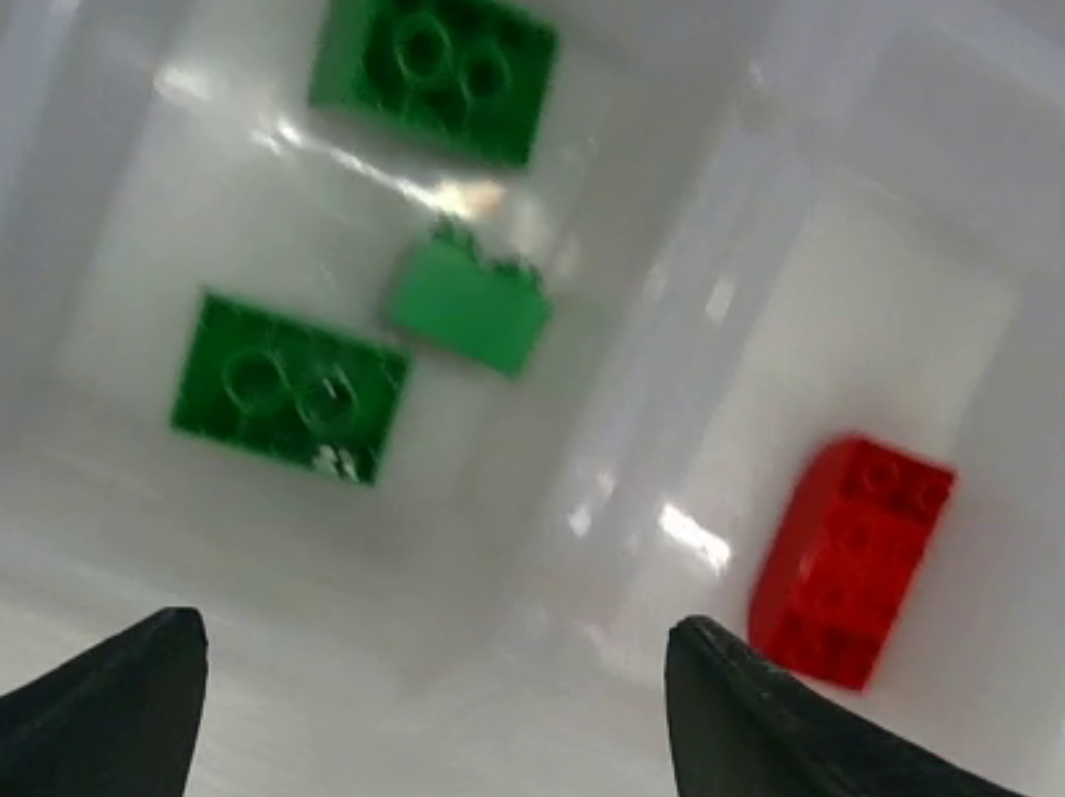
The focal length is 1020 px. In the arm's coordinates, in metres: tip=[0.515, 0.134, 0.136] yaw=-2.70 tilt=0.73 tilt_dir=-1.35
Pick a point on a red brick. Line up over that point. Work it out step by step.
Red brick: pixel (850, 561)
Spot straight below the gripper: (362, 517)
Error right in the picture: about 0.118 m
Error up in the picture: about -0.010 m
Picture right, in the arm's axes = (cos(yaw), sin(yaw)) = (cos(-2.70), sin(-2.70)) = (-0.904, -0.427)
Picture up, in the arm's axes = (-sin(yaw), cos(yaw)) = (0.427, -0.904)
Move = error right * picture right + error up * picture up = 0.118 * (-0.904, -0.427) + (-0.010) * (0.427, -0.904) = (-0.111, -0.041) m
New position = tip + move = (0.515, 0.134) + (-0.111, -0.041) = (0.404, 0.093) m
Length of the move = sqrt((-0.111)^2 + (-0.041)^2) = 0.118 m
Lined up before the move (within 0.02 m)? 0.118 >= 0.02, so no
